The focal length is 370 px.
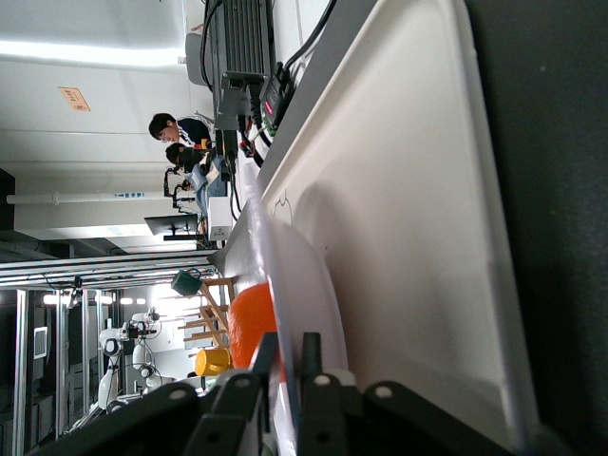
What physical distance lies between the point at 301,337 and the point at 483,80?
115mm

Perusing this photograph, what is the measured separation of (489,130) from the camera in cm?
10.8

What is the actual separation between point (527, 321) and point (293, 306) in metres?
0.093

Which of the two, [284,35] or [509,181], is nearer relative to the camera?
[509,181]

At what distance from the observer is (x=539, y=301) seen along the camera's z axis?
0.313 ft

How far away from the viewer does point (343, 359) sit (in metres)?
0.166

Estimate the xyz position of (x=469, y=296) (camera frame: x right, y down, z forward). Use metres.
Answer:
(0.053, 0.022, 0.119)

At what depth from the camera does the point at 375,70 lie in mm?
168

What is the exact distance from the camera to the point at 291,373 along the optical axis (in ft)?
0.444

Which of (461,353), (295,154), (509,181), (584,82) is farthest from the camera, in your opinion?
(295,154)

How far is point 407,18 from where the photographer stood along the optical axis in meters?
0.141

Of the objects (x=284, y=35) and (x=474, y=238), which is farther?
(x=284, y=35)

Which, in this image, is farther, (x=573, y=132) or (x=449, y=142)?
(x=449, y=142)

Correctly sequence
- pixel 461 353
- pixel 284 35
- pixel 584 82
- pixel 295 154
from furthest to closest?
pixel 284 35 > pixel 295 154 > pixel 461 353 > pixel 584 82

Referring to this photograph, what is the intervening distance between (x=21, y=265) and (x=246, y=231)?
1.094 meters

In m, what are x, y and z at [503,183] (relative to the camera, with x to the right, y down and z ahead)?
(0.057, -0.013, 0.105)

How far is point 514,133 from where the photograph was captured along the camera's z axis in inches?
3.95

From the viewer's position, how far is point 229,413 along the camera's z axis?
0.328 ft

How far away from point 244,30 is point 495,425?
44.3 cm

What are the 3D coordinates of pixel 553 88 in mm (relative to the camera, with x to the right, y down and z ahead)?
(60, -34, 89)

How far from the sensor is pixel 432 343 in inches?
5.47

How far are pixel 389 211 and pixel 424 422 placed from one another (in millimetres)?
92

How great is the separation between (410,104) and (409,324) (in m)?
0.090
